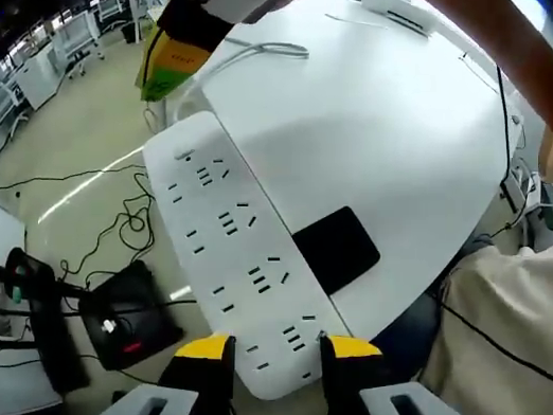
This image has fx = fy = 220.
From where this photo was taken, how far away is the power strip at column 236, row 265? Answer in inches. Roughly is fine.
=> approximately 5 in
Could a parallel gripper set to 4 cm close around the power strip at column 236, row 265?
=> no
